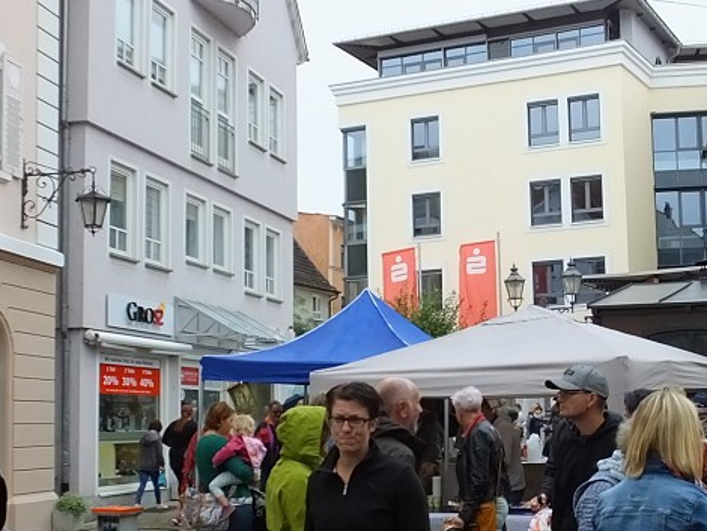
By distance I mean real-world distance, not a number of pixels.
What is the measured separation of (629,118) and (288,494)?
141ft

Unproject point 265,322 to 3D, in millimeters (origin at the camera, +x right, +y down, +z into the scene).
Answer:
(-2151, 1435, 27426)

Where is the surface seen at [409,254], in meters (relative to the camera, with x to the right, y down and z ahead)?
(2.10, -0.37, 40.27)

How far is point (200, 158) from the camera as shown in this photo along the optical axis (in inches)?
940

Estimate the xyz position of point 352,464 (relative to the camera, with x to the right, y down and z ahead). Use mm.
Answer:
(-1, 874, 4797)

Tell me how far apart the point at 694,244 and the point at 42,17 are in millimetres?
34144

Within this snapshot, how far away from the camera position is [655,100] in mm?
47291

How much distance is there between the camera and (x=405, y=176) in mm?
50887

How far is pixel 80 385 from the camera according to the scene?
18950mm

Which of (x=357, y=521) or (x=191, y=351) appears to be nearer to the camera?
(x=357, y=521)

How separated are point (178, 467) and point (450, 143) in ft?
108

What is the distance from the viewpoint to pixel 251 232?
88.4 feet

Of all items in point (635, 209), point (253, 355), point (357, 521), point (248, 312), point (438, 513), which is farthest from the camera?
point (635, 209)

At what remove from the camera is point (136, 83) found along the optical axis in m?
21.3

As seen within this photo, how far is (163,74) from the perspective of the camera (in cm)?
2273

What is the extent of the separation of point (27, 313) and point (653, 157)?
35.1 metres

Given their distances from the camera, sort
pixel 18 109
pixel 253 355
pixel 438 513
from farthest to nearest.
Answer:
pixel 18 109
pixel 253 355
pixel 438 513

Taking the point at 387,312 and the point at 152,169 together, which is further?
the point at 152,169

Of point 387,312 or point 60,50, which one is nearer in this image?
point 387,312

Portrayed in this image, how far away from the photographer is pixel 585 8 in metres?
48.5

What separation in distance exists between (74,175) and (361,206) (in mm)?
35757

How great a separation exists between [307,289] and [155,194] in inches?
958

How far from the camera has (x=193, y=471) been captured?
13.9 meters
